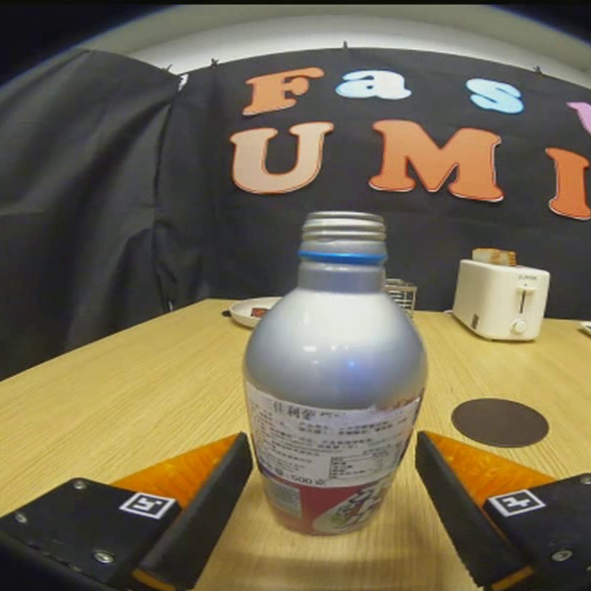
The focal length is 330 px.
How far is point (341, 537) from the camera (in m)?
0.16
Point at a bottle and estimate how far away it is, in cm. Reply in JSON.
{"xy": [336, 356], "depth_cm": 10.9}
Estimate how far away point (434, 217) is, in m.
0.85
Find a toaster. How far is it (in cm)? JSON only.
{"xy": [501, 293], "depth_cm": 50.9}
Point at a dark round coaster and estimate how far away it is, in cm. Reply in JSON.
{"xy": [497, 421], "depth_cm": 28.1}
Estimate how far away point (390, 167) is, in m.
0.85
